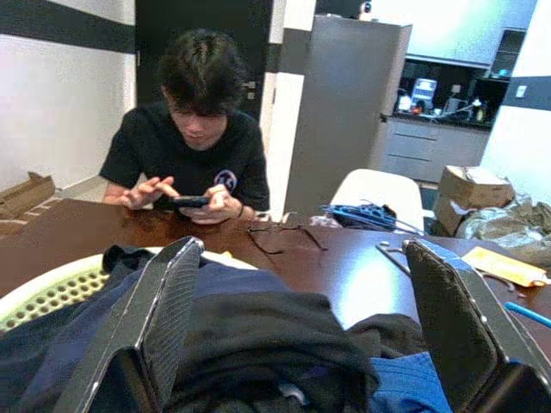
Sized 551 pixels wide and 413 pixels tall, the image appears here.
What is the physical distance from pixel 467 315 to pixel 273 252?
0.58 metres

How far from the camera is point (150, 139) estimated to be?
87.3 centimetres

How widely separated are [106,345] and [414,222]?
1.17m

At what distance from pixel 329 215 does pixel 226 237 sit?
1.547ft

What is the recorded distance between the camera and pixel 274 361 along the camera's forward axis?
8.36 inches

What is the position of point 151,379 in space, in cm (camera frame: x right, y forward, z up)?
(-2.6, 7.3, -3.6)

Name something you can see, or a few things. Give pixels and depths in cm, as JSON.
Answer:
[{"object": "pale laundry basket", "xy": [48, 292], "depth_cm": 35.9}]

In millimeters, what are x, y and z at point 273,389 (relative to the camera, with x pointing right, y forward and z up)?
(-3, 213, -112)

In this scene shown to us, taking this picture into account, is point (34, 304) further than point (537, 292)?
No

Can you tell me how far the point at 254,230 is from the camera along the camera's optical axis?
0.74 metres

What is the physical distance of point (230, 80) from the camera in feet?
2.42

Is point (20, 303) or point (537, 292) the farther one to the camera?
point (537, 292)

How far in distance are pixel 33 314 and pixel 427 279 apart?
0.38 meters

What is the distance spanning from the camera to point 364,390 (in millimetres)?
227

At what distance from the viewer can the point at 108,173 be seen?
34.37 inches

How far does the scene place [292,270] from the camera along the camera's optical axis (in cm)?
60.4

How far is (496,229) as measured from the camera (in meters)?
1.77

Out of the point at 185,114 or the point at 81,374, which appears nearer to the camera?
the point at 81,374
